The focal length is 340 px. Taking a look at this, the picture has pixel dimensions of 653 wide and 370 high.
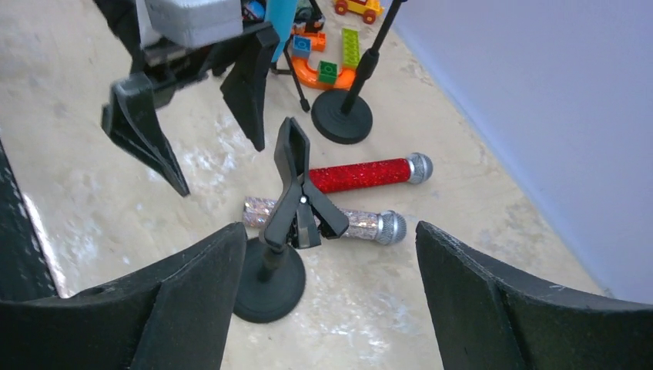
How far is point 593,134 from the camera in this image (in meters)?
0.536

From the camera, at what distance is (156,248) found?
1.370ft

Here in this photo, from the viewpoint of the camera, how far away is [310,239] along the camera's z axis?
0.648 feet

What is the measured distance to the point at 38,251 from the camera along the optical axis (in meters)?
0.379

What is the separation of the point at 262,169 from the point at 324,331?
245mm

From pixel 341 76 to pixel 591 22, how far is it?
0.387 meters

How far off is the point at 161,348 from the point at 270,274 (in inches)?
13.89

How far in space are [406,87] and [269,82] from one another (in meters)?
0.273

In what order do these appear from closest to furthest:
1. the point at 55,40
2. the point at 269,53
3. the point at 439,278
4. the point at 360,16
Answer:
the point at 439,278
the point at 269,53
the point at 55,40
the point at 360,16

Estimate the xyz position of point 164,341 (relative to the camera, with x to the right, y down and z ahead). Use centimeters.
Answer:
(-4.0, 3.6, 7.8)

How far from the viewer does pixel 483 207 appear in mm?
593

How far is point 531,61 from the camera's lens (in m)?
0.570

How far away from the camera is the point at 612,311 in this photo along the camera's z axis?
0.153 ft

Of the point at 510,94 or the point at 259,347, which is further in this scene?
the point at 510,94

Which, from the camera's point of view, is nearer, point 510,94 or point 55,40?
point 55,40

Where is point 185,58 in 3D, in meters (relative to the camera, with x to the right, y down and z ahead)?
(-0.115, -0.102, 0.258)

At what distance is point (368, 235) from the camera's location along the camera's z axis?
1.549ft

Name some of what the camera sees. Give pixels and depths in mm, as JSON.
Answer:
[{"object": "stand clip", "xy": [296, 193], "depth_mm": 199}]
